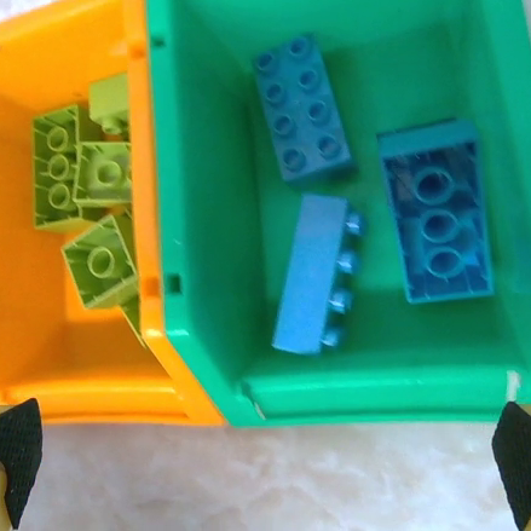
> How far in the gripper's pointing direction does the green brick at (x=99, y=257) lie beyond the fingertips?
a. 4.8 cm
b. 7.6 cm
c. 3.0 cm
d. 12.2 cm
d. 12.2 cm
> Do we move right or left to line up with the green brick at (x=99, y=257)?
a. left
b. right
a. left
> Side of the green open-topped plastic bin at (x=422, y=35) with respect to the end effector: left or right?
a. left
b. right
b. right
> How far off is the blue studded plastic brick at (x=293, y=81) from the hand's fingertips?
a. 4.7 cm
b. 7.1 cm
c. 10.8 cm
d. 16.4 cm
d. 16.4 cm
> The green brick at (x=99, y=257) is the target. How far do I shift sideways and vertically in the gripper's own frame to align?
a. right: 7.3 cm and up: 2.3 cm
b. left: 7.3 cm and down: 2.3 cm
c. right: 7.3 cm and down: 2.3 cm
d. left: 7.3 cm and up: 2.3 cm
b. left: 7.3 cm and down: 2.3 cm
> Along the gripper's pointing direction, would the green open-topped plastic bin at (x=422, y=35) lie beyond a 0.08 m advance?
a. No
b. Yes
b. Yes
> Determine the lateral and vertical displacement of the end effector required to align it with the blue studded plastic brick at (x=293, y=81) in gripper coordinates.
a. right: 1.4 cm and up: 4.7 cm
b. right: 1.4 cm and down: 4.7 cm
a. right: 1.4 cm and up: 4.7 cm
